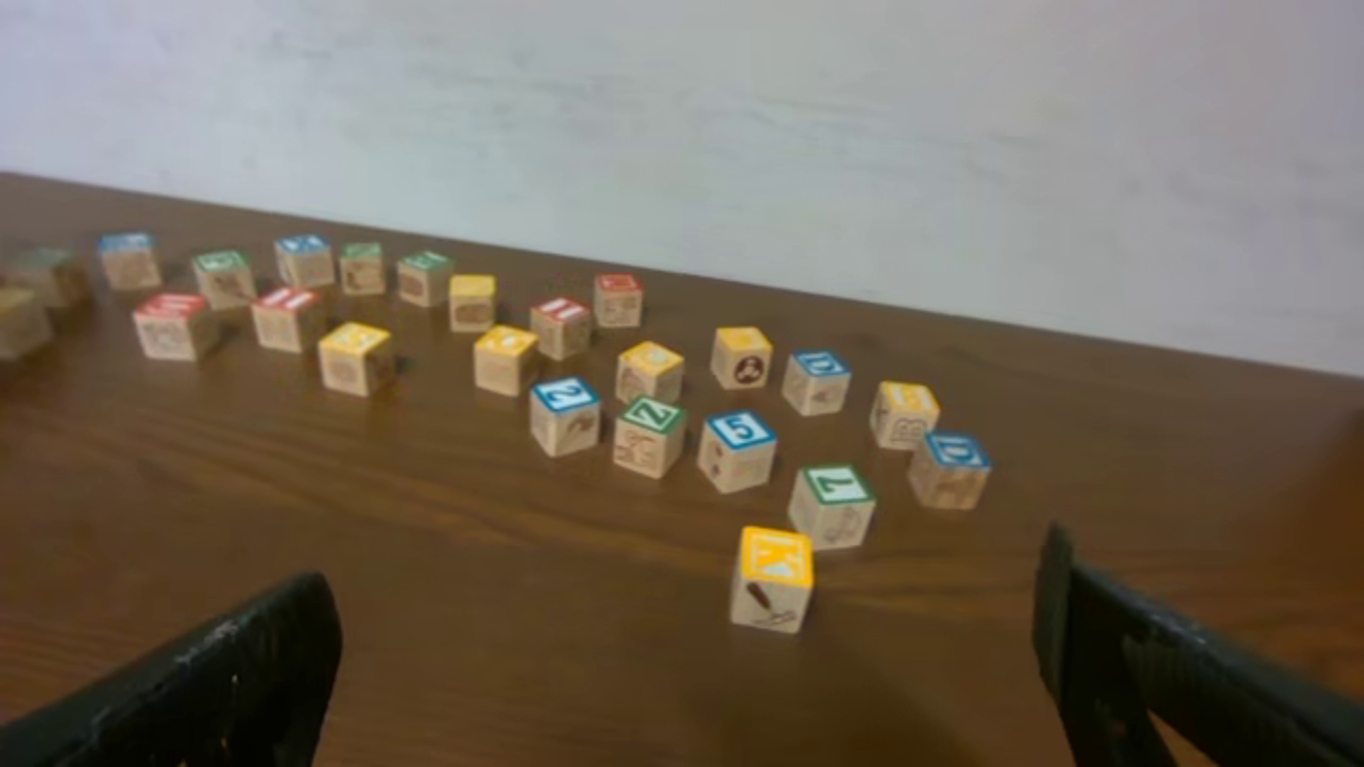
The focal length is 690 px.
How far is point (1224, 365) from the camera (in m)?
0.59
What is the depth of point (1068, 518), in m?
0.38
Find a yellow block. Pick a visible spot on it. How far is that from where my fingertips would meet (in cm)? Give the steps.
Where the fingertips would meet: at (673, 634), depth ≈ 9.5 cm
Yellow block: at (774, 550), depth ≈ 29.5 cm
Ahead = object depth − fingertip depth = 29.5 − 9.5 = 20.0 cm
Right of the fingertips ≈ 4.3 cm
Down from the fingertips ≈ 3.8 cm
Total distance = √(ahead² + right² + down²) = √(20.0² + 4.3² + 3.8²) = 20.8 cm
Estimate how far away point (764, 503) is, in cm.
36.7
